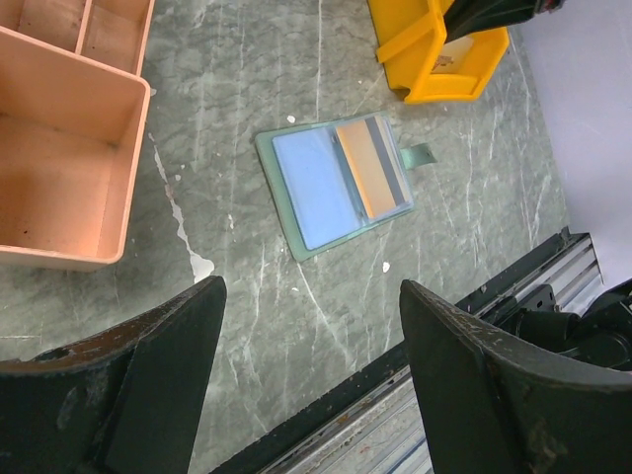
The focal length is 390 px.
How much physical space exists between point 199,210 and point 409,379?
0.251 m

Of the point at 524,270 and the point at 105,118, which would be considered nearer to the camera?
the point at 105,118

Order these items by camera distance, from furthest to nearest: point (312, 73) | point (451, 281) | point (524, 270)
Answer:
point (524, 270), point (451, 281), point (312, 73)

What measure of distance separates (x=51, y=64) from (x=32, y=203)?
0.087m

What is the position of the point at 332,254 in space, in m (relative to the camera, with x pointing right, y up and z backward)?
(0.015, -0.013, -0.334)

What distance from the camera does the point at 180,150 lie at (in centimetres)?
26.8

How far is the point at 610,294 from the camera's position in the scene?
39.0 centimetres

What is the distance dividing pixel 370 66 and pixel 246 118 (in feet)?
0.531

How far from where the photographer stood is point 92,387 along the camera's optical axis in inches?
2.54

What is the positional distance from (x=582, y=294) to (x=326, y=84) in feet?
1.753

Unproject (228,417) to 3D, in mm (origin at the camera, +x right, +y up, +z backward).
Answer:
(-60, -123, -266)

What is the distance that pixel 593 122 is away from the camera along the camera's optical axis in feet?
1.944

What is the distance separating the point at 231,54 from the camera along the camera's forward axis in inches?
11.79

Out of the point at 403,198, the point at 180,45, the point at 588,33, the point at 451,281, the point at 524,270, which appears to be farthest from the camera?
the point at 588,33

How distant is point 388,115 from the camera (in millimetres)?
395

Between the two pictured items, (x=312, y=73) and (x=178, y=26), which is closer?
(x=178, y=26)

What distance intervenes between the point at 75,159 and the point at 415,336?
0.217m

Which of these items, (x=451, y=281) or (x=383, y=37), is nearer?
(x=383, y=37)

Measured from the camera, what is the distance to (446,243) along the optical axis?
42.6 cm

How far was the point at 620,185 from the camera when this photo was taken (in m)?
0.593

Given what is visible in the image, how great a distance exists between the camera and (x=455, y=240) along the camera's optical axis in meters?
0.436

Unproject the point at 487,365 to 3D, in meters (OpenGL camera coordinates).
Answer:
(0.037, -0.027, -0.082)
